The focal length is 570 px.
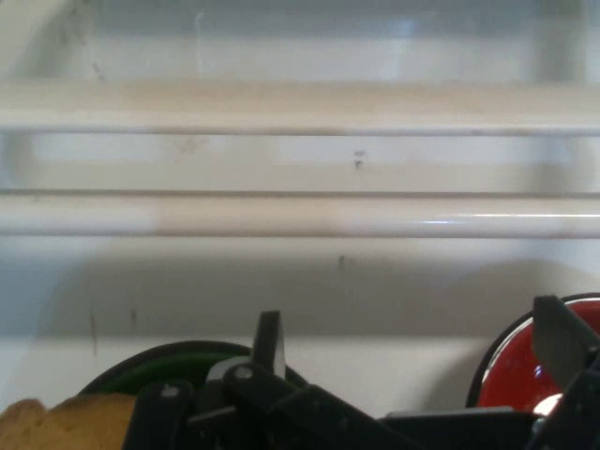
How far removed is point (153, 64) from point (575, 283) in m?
0.32

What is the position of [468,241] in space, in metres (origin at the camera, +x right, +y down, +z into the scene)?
(0.106, 0.011, 0.358)

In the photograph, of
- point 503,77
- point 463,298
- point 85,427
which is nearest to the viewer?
point 85,427

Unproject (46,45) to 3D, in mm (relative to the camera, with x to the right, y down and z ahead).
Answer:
(-181, -128, 408)

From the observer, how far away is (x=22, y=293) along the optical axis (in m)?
0.34

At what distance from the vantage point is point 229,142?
1.259 ft

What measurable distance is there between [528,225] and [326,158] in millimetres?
183

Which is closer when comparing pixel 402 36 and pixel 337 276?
pixel 337 276

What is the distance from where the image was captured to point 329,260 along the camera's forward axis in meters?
0.35

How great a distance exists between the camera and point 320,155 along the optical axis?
38.2 cm

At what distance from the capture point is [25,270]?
0.35m

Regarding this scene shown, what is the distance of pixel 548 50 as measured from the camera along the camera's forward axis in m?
0.41

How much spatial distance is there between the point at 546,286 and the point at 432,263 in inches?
2.73

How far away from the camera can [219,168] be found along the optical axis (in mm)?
377

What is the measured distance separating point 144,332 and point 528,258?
238mm

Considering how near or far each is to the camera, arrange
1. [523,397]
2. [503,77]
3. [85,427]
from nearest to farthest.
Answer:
[85,427] < [523,397] < [503,77]

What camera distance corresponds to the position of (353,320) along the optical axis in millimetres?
339

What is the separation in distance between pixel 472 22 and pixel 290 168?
0.18 m

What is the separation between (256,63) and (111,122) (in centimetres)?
21.7

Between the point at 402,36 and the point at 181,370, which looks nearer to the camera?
the point at 181,370

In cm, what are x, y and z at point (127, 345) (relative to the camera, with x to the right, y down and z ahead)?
(-10.1, 7.1, 33.2)

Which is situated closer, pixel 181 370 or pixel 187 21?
pixel 181 370

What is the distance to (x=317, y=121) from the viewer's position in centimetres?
20.8
